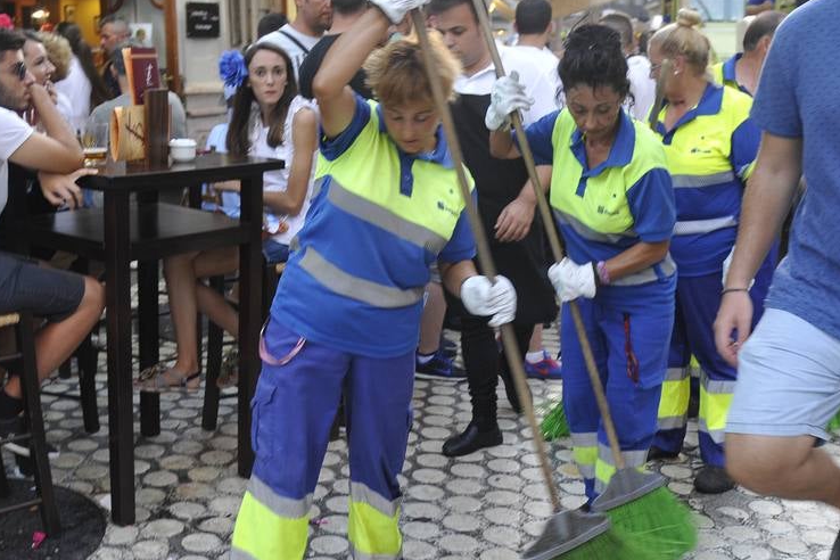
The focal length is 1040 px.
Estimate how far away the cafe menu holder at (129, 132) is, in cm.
432.0
